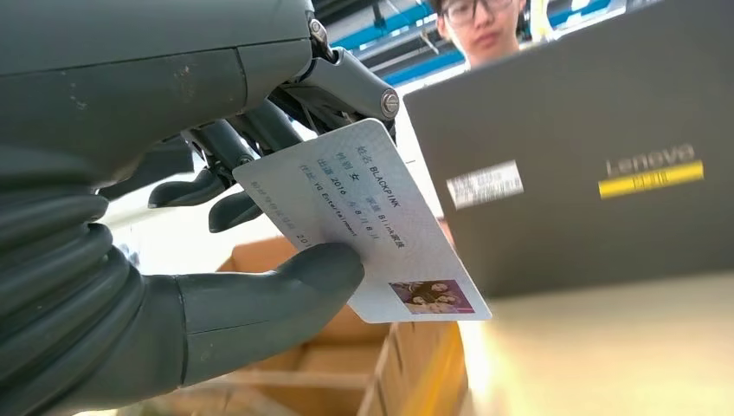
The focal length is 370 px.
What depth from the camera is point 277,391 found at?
182mm
